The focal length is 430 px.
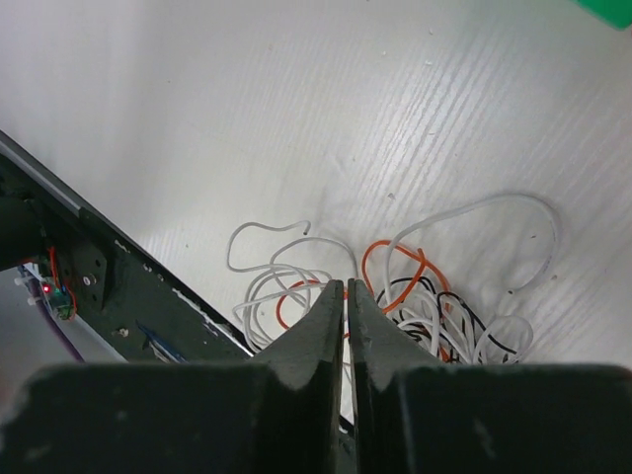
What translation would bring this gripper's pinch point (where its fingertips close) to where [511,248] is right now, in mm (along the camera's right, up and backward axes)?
(80, 12, -41)

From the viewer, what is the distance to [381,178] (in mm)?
215

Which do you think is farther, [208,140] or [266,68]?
[208,140]

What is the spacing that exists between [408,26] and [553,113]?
73mm

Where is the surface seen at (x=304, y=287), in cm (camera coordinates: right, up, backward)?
(-0.6, -3.1, -26.1)

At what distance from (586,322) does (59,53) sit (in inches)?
15.08

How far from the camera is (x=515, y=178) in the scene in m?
0.18

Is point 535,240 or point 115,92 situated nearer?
point 535,240

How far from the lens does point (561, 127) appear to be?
0.17m

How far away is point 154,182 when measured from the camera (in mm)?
313

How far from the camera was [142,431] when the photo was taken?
3.2 centimetres

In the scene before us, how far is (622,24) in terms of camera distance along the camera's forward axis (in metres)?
0.12

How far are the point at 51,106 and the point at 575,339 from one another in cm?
39.8

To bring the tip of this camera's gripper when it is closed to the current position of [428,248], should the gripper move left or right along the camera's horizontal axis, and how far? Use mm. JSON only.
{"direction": "right", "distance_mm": 47}

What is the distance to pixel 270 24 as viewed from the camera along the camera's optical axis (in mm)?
224

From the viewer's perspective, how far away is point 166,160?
29.9 centimetres

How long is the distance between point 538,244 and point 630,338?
2.18 inches

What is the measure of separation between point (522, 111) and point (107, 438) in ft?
0.60

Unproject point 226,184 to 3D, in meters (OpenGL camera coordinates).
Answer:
(-0.056, 0.033, -0.275)

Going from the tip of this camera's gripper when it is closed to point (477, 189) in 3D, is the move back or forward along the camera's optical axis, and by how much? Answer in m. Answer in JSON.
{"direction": "forward", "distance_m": 0.041}

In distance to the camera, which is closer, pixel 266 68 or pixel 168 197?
pixel 266 68

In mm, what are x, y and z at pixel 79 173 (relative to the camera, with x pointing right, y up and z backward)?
(-192, 52, -362)

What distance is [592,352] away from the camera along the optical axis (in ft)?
0.60

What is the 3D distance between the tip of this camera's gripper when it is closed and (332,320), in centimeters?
4.7

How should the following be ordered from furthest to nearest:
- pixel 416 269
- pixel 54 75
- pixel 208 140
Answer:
pixel 54 75
pixel 208 140
pixel 416 269

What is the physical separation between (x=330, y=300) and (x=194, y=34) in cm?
20.5

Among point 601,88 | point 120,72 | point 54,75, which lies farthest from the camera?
point 54,75
